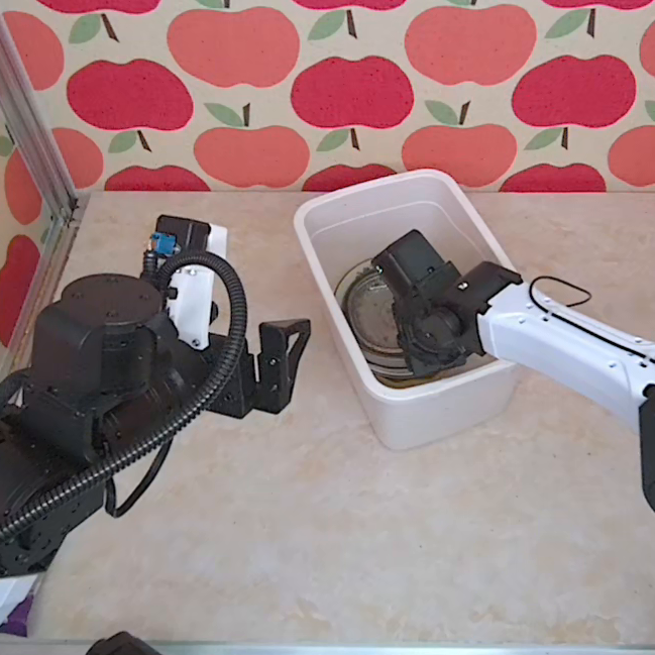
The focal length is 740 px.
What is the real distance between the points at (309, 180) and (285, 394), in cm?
73.7
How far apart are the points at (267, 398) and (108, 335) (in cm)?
16.2
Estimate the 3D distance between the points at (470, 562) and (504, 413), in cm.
20.2
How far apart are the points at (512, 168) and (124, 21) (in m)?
0.64
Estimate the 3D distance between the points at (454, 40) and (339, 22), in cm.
16.5
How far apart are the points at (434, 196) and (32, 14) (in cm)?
60.6
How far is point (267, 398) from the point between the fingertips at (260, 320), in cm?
9.9
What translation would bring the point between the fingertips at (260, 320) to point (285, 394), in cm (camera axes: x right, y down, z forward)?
3.1, 4.9, -8.5
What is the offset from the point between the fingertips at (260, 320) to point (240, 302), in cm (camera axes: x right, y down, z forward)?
1.9, -2.4, -19.4
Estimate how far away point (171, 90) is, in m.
1.11
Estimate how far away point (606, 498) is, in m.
0.92
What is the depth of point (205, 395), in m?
0.41
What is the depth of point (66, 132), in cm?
117.1
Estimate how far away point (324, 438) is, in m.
0.97
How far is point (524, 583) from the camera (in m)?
0.85
